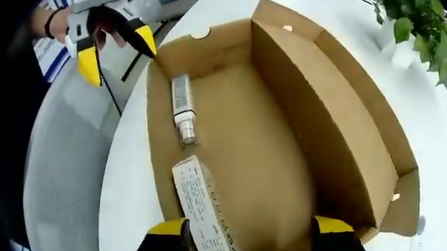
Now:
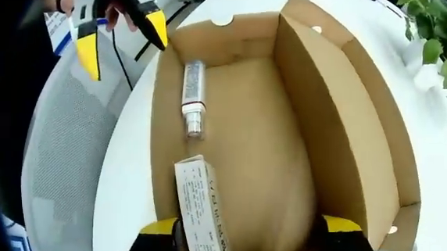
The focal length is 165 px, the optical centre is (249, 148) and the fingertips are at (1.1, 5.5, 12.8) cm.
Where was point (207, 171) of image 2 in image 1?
[203, 170]
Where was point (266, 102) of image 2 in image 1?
[252, 103]
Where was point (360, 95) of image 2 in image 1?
[340, 83]
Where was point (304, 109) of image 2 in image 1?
[288, 104]
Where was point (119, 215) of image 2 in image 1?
[125, 224]
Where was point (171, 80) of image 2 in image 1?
[161, 93]
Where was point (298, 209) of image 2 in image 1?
[298, 196]
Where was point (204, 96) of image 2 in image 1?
[193, 105]
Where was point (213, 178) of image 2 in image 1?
[210, 177]
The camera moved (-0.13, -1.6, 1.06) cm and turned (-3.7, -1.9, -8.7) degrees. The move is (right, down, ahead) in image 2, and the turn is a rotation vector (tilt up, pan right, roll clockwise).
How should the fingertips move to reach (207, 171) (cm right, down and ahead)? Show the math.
In image 1: (203, 170)
Lens distortion: small
Corrected for the turn = (203, 170) rotated by (3.7, 1.9, 8.7) degrees = (207, 152)
Disparity in y = 152 - 171 = -19 px
Pixels from centre = 152 - 148 = 4 px
Depth = (focal length * move down - pixels from centre * move ahead) / disparity = (165 * (-1.6) - 4 * 1.06) / (-19) = (-264 - 4.24) / (-19) = -268.24 / (-19) = 14.1 cm
Right of the camera ≈ -3.7 cm
Down from the camera ≈ 2.1 cm
From the fingertips = (right, down, depth) - fingertips = (-3.7, 2.1, 14.1) - (1.1, 5.5, 12.8) = (-4.8, -3.4, 1.3) cm
Would closing now pinch that exact spot? no
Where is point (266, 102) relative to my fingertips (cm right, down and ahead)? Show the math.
In image 1: (252, 103)
Lens distortion: small
Corrected for the turn = (252, 103) rotated by (3.7, 1.9, 8.7) degrees = (265, 93)
Disparity in y = 93 - 102 = -9 px, too small to triangulate
Estimated depth ≈ 21.5 cm
Right of the camera ≈ 2.4 cm
Down from the camera ≈ -6.2 cm
From the fingertips = (right, down, depth) - fingertips = (2.4, -6.2, 21.5) - (1.1, 5.5, 12.8) = (1.3, -11.7, 8.7) cm
Would closing now pinch that exact spot? no
